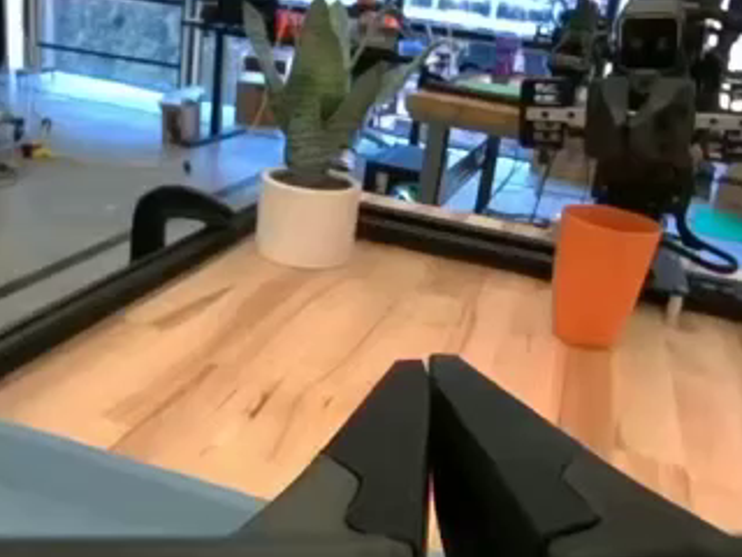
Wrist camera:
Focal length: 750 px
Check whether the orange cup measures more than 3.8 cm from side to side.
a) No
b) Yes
b
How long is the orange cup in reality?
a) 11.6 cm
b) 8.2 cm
a
